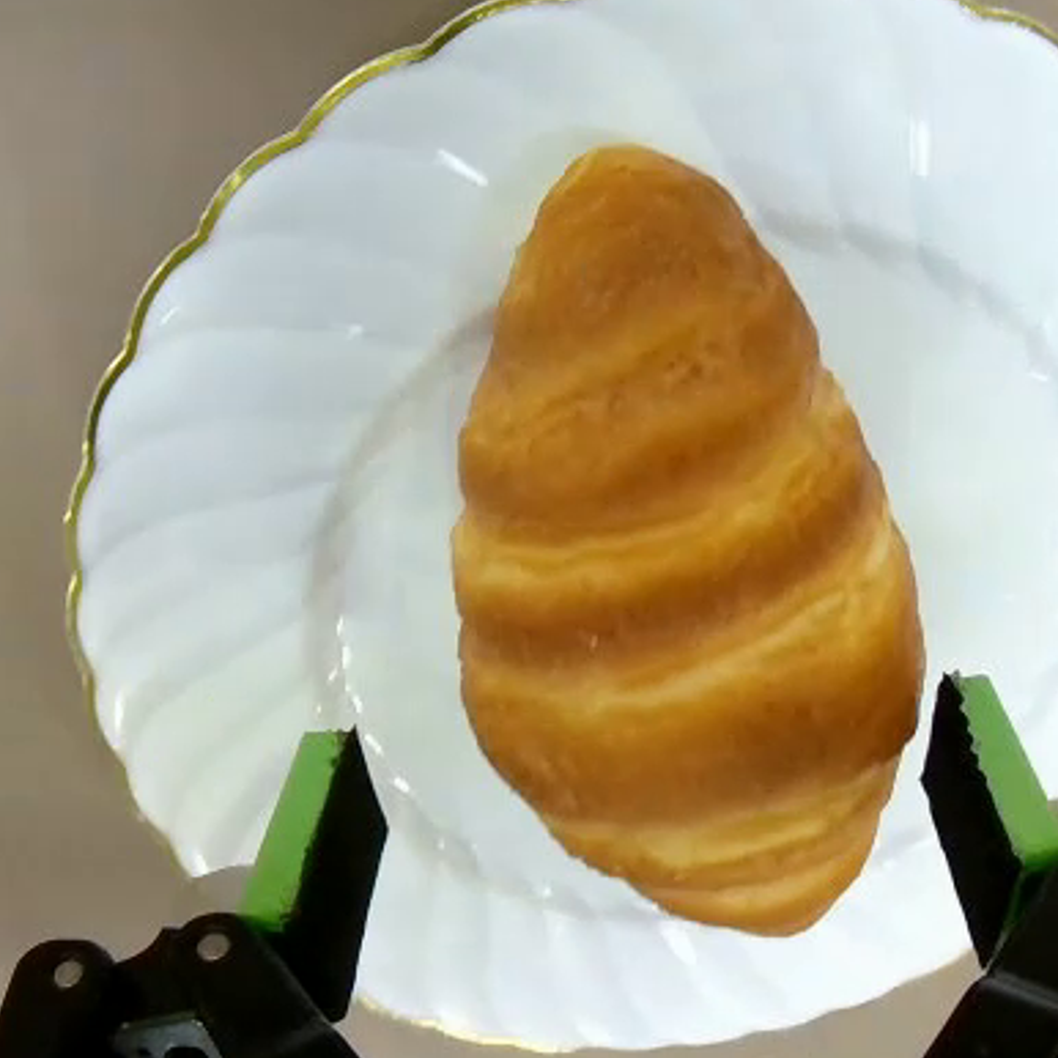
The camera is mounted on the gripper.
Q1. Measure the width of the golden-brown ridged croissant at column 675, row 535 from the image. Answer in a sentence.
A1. The breadth of the golden-brown ridged croissant at column 675, row 535 is about 6cm.

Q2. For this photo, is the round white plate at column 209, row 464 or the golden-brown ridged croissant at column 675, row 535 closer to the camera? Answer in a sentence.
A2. In the depth comparison of the round white plate at column 209, row 464 and the golden-brown ridged croissant at column 675, row 535, the closer one is the golden-brown ridged croissant.

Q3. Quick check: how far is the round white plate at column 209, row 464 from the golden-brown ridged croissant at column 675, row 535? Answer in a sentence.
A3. In the real scene, the round white plate at column 209, row 464 and the golden-brown ridged croissant at column 675, row 535 are separated by 7cm, point to point.

